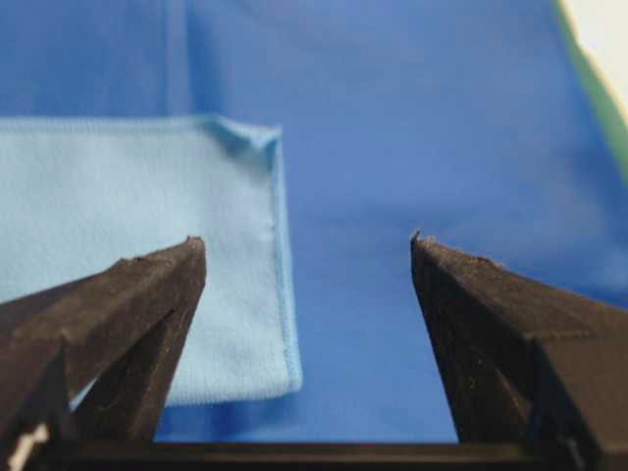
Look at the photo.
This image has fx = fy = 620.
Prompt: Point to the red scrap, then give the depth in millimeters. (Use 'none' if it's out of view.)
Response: none

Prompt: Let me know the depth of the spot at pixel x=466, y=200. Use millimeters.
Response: 342

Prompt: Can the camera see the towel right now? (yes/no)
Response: Yes.

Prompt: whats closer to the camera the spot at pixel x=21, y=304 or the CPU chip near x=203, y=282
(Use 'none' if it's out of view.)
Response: none

